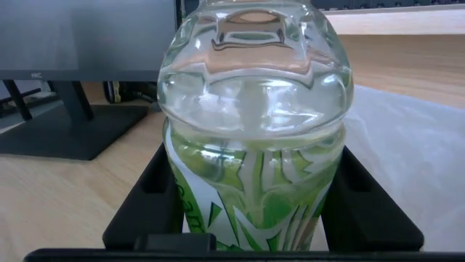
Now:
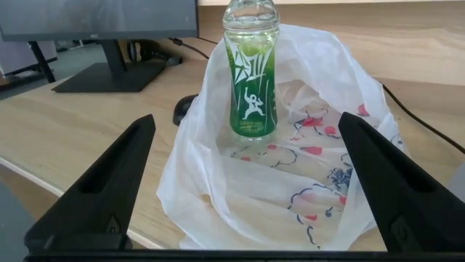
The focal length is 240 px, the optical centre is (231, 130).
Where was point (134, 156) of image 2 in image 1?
on the gripper
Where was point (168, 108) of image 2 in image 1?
[119, 205]
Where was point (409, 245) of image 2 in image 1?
on the gripper
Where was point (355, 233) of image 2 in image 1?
out of view
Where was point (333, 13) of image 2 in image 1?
[403, 46]
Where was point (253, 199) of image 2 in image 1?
out of view
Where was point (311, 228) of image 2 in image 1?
out of view
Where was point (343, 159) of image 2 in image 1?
out of view
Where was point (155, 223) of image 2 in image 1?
out of view
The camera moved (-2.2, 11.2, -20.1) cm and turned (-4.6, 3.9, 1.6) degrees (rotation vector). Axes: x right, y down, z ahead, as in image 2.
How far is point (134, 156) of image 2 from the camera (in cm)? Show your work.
Match in image 1: it moves with the camera, so can't triangulate
Depth ≈ 9.7 cm
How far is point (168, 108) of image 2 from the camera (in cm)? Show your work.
Match in image 1: (119, 205)
Lens distortion: small
Corrected for the turn = (119, 205) rotated by (4.6, -3.9, -1.6) degrees = (103, 190)
Parallax in y = 190 − 108 = 82 px
Pixels from centre = 190 − 130 = 60 px
Depth = (focal length × move down − pixels from centre × move ahead) ÷ parallax = (240 × 11.2 − 60 × (-20.1)) ÷ 82 = (2688 − (-1206)) ÷ 82 = 3894 ÷ 82 = 47.5 cm
